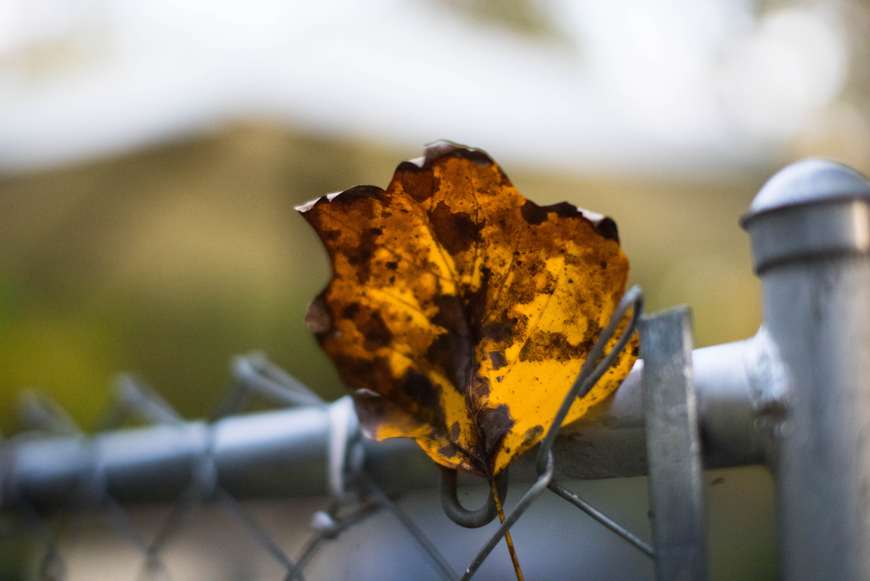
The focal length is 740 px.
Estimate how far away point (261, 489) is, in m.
0.324
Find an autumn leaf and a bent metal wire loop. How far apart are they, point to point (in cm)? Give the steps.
Autumn leaf: pixel (464, 307), depth: about 22.5 cm
Bent metal wire loop: pixel (464, 512), depth: about 23.4 cm
Offset across the image: about 6.5 cm
Depth offset = 23.4 - 22.5 = 0.9 cm
Distance = sqrt(offset across the image^2 + depth offset^2) = sqrt(6.5^2 + 0.9^2) = 6.6 cm
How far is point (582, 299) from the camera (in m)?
0.215
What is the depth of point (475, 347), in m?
0.227
